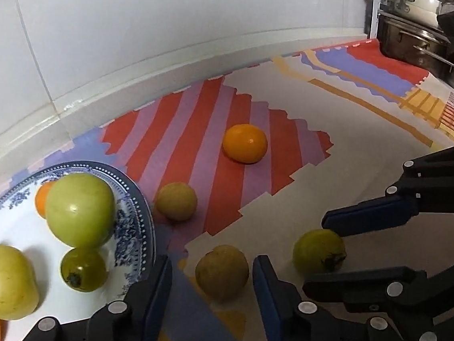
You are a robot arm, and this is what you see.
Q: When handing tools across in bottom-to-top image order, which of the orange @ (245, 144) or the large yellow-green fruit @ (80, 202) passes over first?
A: the large yellow-green fruit
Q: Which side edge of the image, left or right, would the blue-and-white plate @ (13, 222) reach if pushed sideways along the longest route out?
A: right
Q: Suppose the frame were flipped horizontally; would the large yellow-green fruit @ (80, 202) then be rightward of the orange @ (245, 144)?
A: yes
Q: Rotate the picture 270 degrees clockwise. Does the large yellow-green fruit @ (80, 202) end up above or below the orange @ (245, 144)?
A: below
